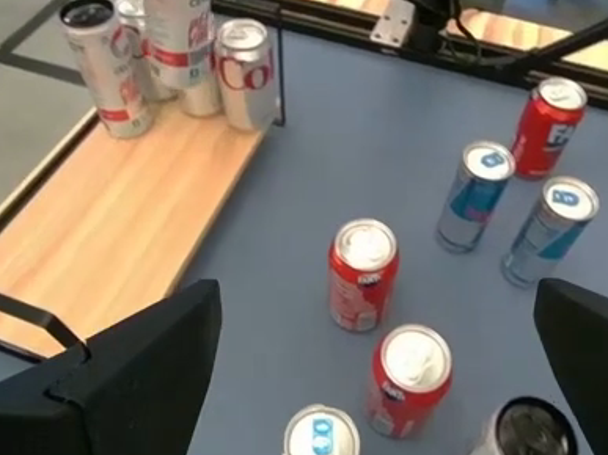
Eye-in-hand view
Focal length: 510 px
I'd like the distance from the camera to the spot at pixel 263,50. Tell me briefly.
56.6 centimeters.

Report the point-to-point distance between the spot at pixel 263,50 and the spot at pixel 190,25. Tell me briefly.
approx 12.6 centimeters

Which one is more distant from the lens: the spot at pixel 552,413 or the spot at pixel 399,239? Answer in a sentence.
The spot at pixel 399,239 is the more distant one.

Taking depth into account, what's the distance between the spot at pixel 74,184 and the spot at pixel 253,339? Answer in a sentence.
It's about 27.6 centimeters.

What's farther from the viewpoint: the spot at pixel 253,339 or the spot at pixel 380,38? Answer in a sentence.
It's the spot at pixel 380,38.

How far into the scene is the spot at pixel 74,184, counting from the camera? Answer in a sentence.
Its depth is about 59.7 centimeters.

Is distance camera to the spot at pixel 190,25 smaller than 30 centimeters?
Nope

